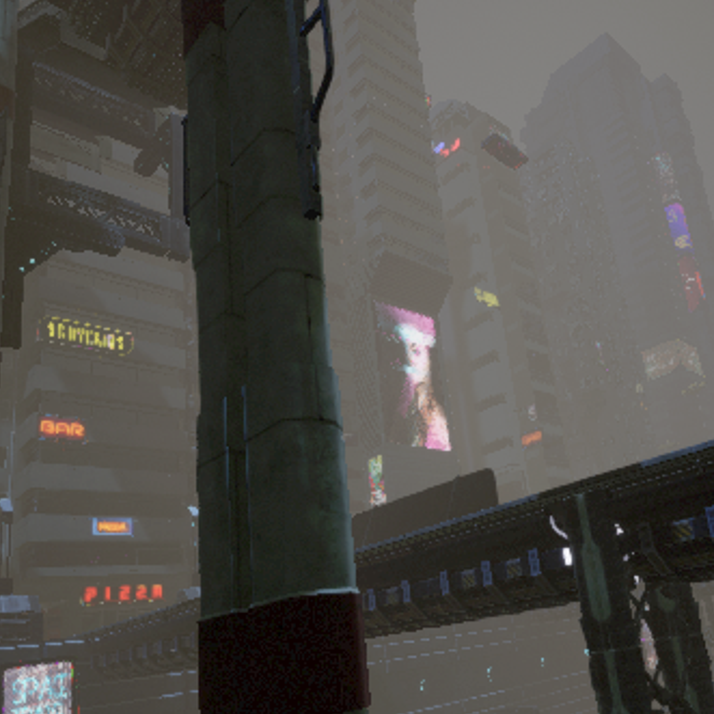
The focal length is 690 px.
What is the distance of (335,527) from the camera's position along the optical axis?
6.99m

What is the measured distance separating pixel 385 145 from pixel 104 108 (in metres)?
43.9

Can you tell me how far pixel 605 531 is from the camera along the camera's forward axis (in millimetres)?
12240

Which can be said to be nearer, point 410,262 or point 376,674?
point 376,674

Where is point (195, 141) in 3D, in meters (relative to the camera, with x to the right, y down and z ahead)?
(-2.05, -2.84, 10.36)

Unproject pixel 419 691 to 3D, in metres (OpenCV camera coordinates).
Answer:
(3.93, 20.73, 40.55)

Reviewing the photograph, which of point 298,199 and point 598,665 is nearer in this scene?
point 298,199

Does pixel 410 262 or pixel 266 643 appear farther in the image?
pixel 410 262

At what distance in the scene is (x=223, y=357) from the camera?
8.71 m

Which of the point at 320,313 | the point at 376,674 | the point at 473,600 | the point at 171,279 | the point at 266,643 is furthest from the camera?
the point at 171,279

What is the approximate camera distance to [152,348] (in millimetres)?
50261

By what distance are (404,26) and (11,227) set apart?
69.7 metres

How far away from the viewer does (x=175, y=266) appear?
178 ft

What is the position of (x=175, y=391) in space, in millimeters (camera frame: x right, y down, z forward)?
(-11721, 2707, 49982)

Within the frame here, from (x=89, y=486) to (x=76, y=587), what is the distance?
632 centimetres

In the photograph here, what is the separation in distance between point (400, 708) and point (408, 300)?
1603 inches

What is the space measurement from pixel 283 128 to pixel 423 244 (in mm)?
63031

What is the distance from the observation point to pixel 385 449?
6132 cm

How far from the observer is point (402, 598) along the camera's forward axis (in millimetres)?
16340

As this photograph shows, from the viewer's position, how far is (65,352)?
47.1 meters

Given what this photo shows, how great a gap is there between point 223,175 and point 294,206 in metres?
1.65

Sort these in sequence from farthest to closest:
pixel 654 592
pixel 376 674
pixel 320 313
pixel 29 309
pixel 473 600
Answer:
pixel 29 309 → pixel 376 674 → pixel 473 600 → pixel 654 592 → pixel 320 313

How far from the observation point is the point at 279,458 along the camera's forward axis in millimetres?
7219
